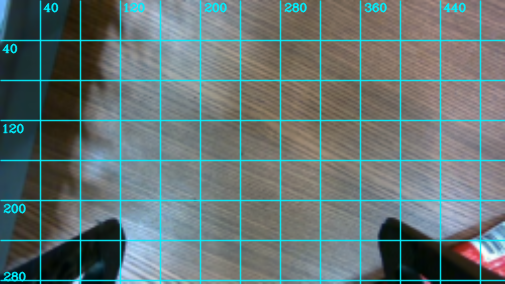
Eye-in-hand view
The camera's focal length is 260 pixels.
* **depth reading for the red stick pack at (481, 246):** 16 cm
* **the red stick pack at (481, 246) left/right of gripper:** right
